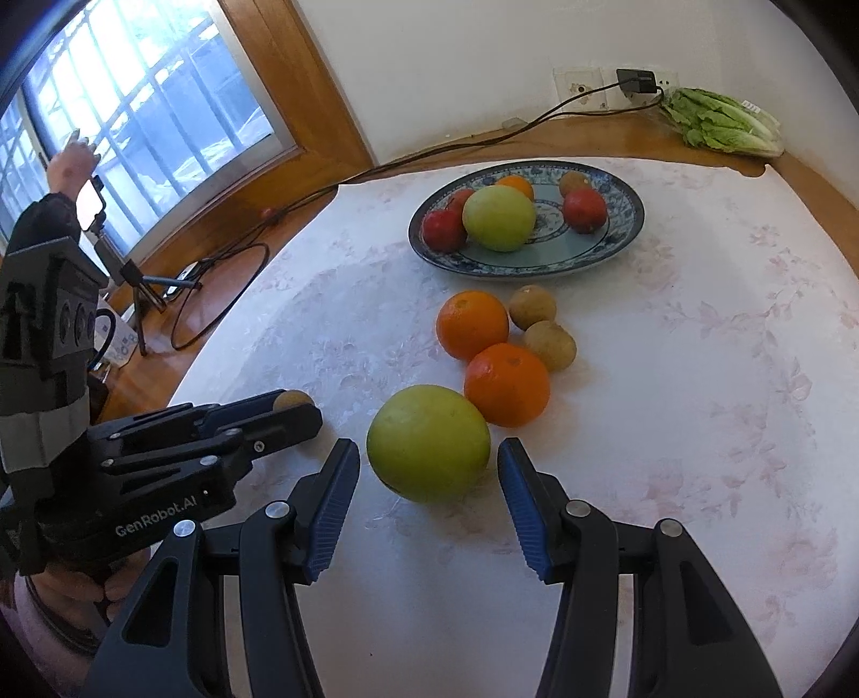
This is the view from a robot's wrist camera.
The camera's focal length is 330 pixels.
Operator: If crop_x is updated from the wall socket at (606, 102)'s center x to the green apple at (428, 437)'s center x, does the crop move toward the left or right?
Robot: left
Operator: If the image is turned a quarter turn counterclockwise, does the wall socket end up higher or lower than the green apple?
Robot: higher
